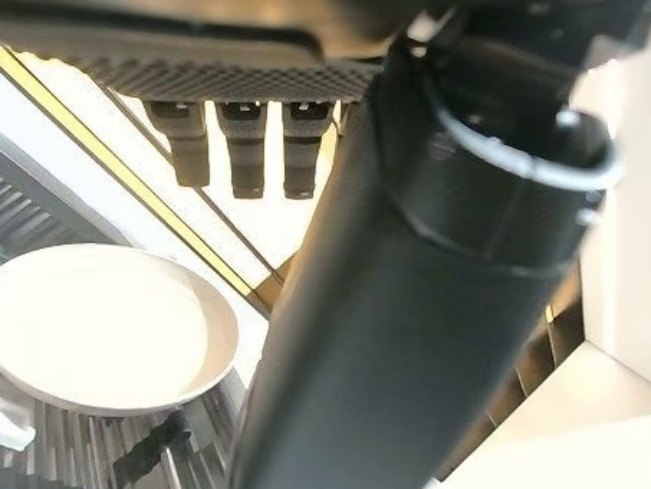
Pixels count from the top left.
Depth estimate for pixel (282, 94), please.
It's roughly 7.4 cm from the lens.
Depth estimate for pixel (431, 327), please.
It's roughly 5.4 cm from the lens.
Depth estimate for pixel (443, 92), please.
It's roughly 5.1 cm from the lens.
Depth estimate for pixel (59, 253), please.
It's roughly 40.2 cm from the lens.
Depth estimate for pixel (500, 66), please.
It's roughly 5.1 cm from the lens.
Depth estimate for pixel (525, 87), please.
It's roughly 5.2 cm from the lens.
